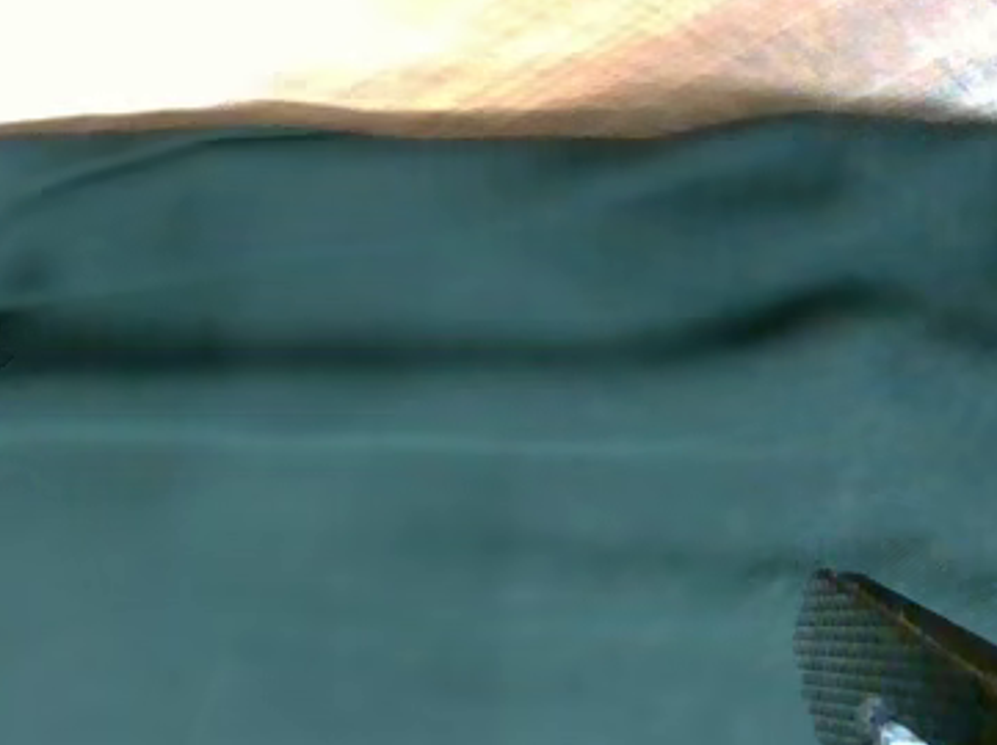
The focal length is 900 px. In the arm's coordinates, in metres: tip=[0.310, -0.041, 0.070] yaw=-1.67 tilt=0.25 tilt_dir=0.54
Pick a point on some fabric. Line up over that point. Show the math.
Fabric: at (390, 434)
Where the gripper would land: (453, 369)
Error right in the image ≈ -0.012 m
Error up in the image ≈ -0.015 m
Image right, in the arm's axes = (cos(yaw), sin(yaw)) = (cos(-1.67), sin(-1.67)) = (-0.099, -0.995)
Image up, in the arm's axes = (-sin(yaw), cos(yaw)) = (0.995, -0.099)
Move = error right · image right + error up · image up = -0.012 · (-0.099, -0.995) + (-0.015) · (0.995, -0.099) = (-0.014, 0.013) m
Target = tip + move = (0.310, -0.041) + (-0.014, 0.013) = (0.296, -0.028) m
Length of the move = √((-0.014)² + 0.013²) = 0.019 m
Already lined up (within 0.02 m)? 0.019 < 0.02, so yes
